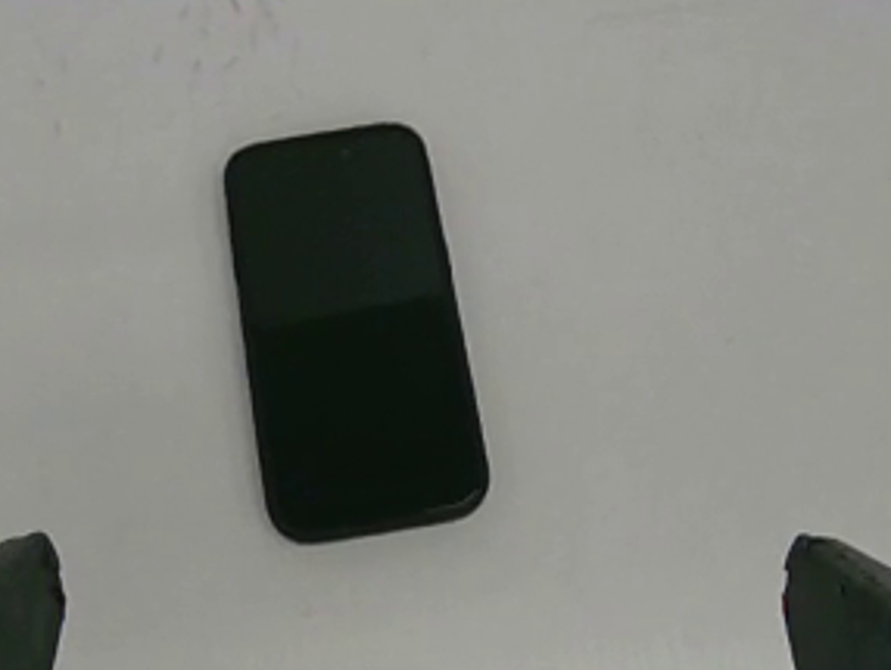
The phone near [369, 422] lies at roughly 16 inches from the camera.
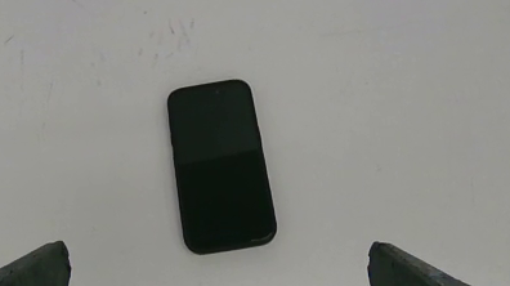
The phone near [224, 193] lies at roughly 16 inches from the camera.
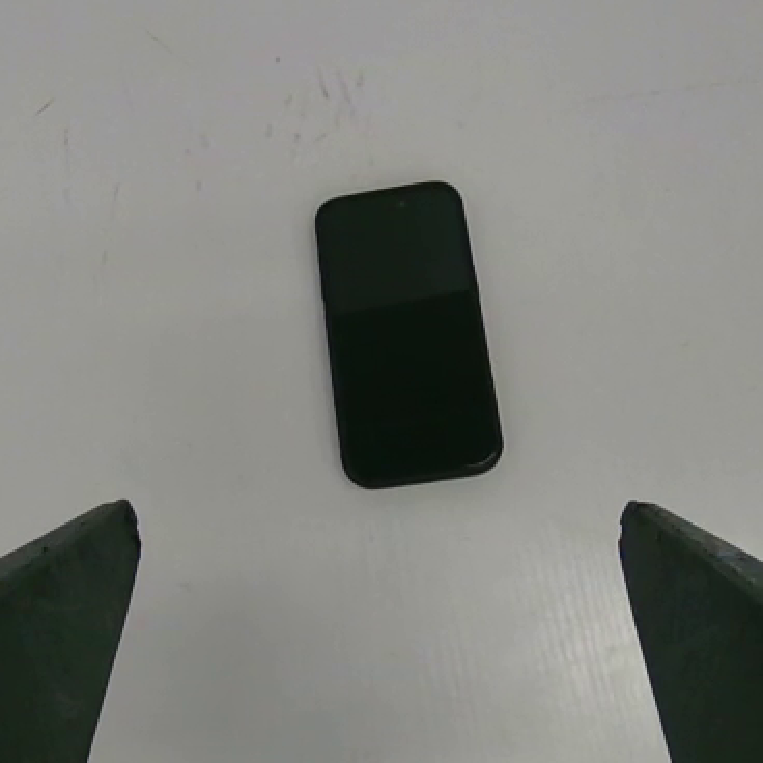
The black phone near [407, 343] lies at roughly 15 inches from the camera.
